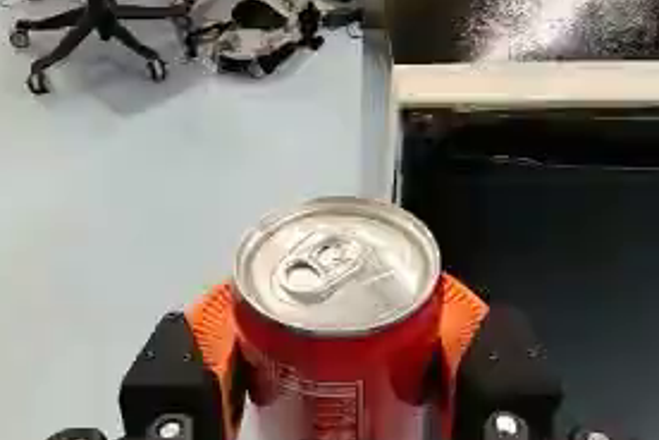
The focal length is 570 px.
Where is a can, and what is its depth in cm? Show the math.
Location: (335, 276)
Opposite edges: (251, 373), (428, 373)
Apparent size = 428 - 251 = 177 px
True size ≈ 4.6 cm
Depth = focal length · true size / apparent size = 570 · 4.6 / 177 = 14.8 cm
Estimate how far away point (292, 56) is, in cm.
213.0
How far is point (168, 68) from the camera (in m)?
2.053
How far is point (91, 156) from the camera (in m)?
1.657
